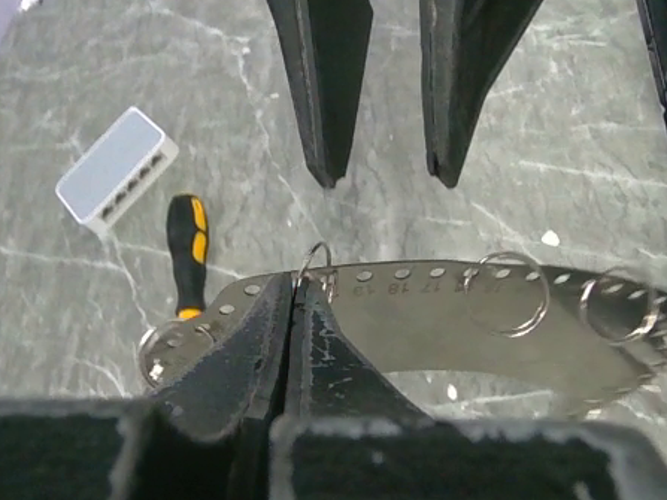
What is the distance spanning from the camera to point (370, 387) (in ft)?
0.283

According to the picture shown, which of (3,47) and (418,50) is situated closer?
(418,50)

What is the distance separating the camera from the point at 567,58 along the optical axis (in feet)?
1.411

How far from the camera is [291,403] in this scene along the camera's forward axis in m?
0.081

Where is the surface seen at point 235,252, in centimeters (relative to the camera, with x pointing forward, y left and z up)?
(47.7, 7.3, -0.2)

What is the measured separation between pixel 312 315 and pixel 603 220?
0.991 feet

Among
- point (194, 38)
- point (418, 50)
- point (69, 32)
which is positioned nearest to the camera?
point (418, 50)

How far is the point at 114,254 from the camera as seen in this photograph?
53.1 centimetres

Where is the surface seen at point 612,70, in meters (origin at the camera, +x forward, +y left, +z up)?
(0.412, -0.180, 0.116)

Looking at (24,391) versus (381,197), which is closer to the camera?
(381,197)

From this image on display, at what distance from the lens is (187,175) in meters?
0.537

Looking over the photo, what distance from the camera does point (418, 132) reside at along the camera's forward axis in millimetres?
455

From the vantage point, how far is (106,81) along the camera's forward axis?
65.1 centimetres

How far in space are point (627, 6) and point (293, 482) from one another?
1.568 ft

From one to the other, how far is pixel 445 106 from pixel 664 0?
0.352 metres

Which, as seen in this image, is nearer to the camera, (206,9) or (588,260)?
(588,260)

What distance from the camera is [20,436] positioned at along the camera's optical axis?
34 mm

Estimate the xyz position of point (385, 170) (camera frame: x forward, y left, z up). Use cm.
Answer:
(45.2, -3.6, 5.6)

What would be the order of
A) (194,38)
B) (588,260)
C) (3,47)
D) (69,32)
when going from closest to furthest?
1. (588,260)
2. (194,38)
3. (69,32)
4. (3,47)

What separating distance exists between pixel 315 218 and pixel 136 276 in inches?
6.17

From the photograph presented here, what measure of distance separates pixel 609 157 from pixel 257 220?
0.245m

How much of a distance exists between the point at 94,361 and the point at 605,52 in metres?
0.424

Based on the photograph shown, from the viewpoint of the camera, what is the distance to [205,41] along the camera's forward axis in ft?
2.001
